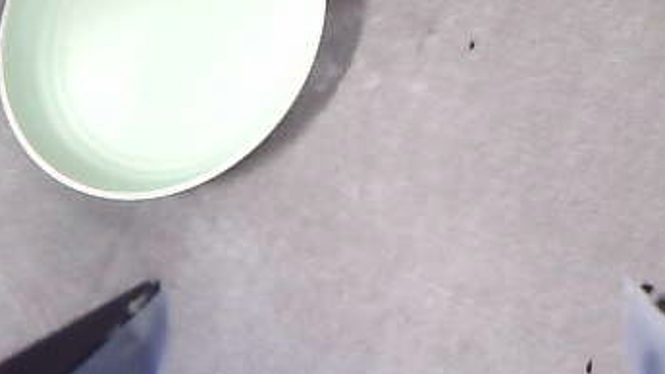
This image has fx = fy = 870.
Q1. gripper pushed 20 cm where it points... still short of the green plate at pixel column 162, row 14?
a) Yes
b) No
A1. a

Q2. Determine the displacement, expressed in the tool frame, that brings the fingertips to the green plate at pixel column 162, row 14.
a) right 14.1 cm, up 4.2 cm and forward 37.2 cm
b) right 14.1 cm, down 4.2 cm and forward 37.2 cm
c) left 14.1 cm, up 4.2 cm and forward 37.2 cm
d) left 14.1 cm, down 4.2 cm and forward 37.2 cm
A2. d

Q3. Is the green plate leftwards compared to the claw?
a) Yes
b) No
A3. a

